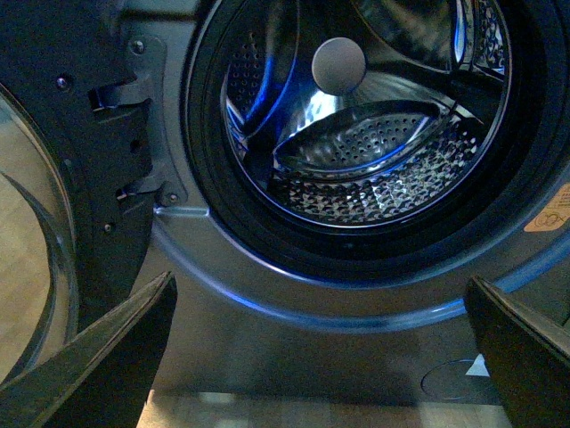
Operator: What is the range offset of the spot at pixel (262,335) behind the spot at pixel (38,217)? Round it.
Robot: ~28 centimeters
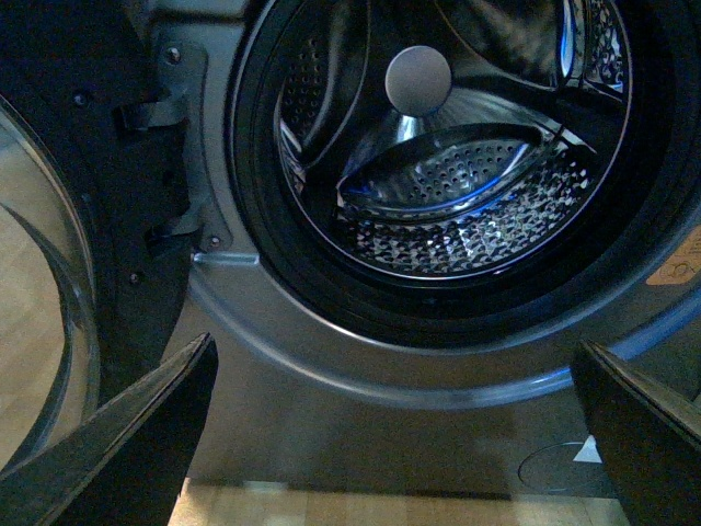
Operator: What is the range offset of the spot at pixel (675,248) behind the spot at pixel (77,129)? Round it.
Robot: ~13 centimeters
